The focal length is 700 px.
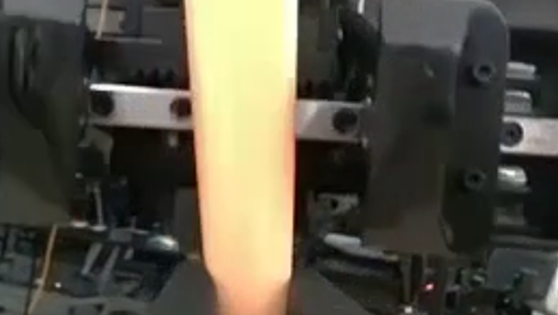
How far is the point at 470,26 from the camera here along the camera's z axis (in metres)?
0.159

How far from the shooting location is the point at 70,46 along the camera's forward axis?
0.523 feet

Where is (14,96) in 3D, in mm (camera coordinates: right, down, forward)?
(-62, -14, 156)

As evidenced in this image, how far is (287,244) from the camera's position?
97 millimetres

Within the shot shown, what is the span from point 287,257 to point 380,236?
6.3 cm

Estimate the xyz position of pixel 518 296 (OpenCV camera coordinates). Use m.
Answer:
(0.753, 0.447, 2.337)

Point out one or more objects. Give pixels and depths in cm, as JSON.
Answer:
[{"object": "orange-handled fork", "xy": [240, 42], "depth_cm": 9.3}]

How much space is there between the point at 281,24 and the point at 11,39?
89 mm

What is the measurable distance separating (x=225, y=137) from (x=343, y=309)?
0.089 ft

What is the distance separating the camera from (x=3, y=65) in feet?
0.513

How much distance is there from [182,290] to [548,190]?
4.96 inches

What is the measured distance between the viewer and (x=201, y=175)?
0.316ft

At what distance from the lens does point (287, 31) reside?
0.312ft

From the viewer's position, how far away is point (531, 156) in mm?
187

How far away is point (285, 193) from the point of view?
9.6 cm
